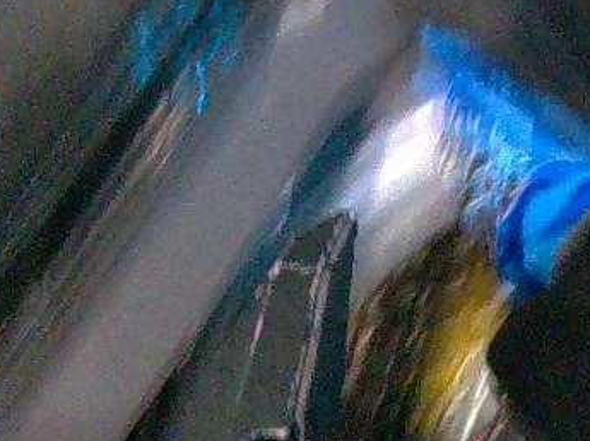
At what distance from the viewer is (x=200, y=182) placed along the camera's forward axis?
325 millimetres

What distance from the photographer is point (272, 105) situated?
0.327m

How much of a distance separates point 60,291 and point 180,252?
0.052 meters

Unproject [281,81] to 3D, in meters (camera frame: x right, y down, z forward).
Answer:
(-0.006, -0.065, 0.324)

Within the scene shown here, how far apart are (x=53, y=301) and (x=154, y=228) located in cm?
5.1

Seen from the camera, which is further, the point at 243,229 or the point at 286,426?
the point at 243,229

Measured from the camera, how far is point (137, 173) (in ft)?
1.049

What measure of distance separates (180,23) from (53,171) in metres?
0.083

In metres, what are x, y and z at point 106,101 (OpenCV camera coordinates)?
(-0.081, -0.052, 0.311)

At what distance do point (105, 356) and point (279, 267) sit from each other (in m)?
0.254

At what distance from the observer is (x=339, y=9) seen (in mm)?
311

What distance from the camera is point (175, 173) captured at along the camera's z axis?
321 mm

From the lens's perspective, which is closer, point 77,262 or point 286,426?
point 286,426

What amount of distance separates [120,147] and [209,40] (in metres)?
0.061

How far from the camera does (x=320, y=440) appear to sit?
7.9cm

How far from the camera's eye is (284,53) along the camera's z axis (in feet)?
1.043

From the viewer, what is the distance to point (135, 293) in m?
0.326

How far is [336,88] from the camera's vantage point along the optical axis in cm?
33.7

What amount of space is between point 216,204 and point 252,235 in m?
0.028

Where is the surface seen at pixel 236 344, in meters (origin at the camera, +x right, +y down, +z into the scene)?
(-0.006, 0.014, 0.081)
